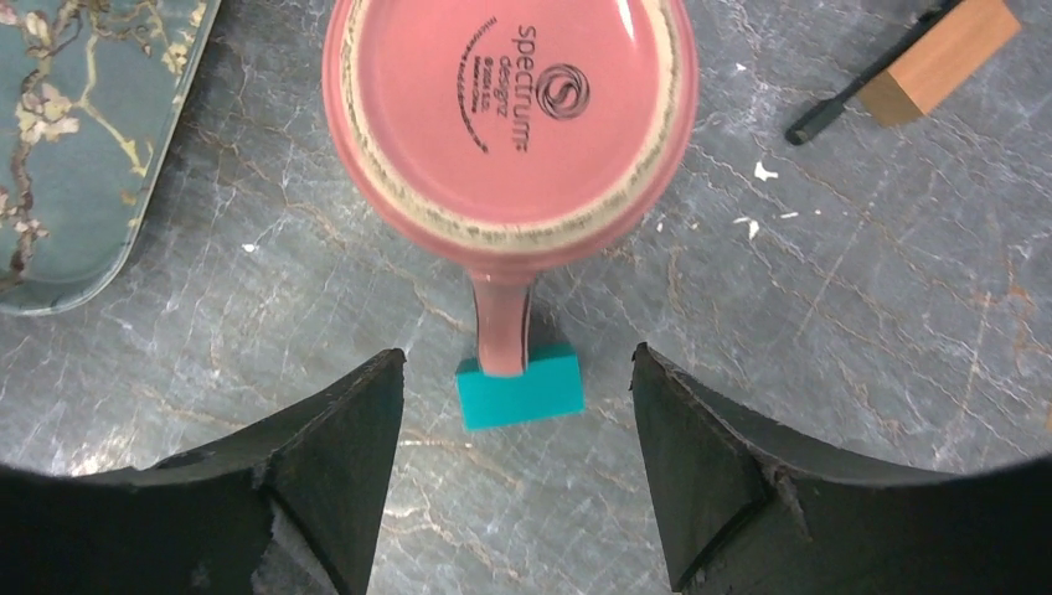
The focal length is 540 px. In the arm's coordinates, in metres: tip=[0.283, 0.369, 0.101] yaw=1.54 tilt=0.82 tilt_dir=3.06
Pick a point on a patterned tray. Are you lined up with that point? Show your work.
Patterned tray: pixel (99, 56)
Going straight down, the gripper lands at: (514, 345)
Gap right in the picture ≈ -0.167 m
Gap up in the picture ≈ 0.110 m
Picture right, in the arm's axes = (cos(yaw), sin(yaw)) = (cos(1.54), sin(1.54)) = (0.031, 1.000)
Picture up, in the arm's axes = (-sin(yaw), cos(yaw)) = (-1.000, 0.031)
Move = gap right · picture right + gap up · picture up = -0.167 · (0.031, 1.000) + 0.110 · (-1.000, 0.031) = (-0.115, -0.164) m
Target = tip + move = (0.283, 0.369) + (-0.115, -0.164) = (0.168, 0.205) m
Length of the move = √((-0.115)² + (-0.164)²) = 0.200 m
Lined up (within 0.02 m)? 0.200 ≥ 0.02, so no
